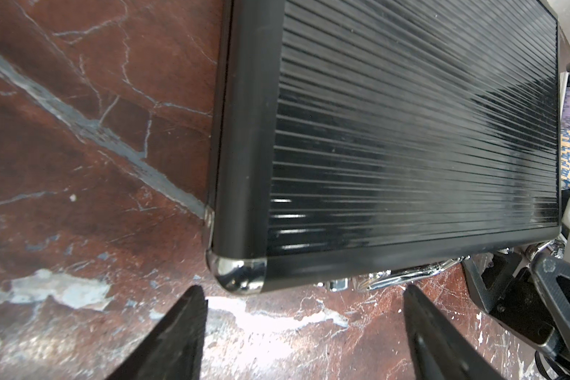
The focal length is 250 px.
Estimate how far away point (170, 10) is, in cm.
12.3
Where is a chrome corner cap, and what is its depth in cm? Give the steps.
Location: (238, 278)
Edges: (210, 270), (264, 278)
Size in pixels = √((264 - 210)² + (278 - 270)²) = 55 px
Physical size ≈ 1.7 cm
Distance = focal length × physical size / size in pixels = 250 × 1.7 / 55 = 7.7 cm
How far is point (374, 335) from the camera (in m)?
0.193
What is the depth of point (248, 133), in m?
0.080
